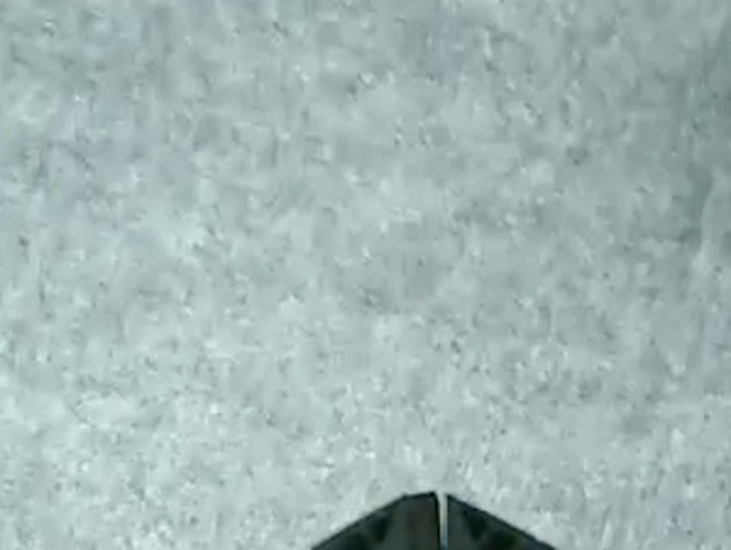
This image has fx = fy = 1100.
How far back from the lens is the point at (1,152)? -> It's 25.7 cm away.
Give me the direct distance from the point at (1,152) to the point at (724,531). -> They're about 18.0 cm apart.
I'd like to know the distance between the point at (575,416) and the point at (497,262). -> I get 3.8 cm.
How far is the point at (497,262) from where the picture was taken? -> Approximately 23.6 cm.
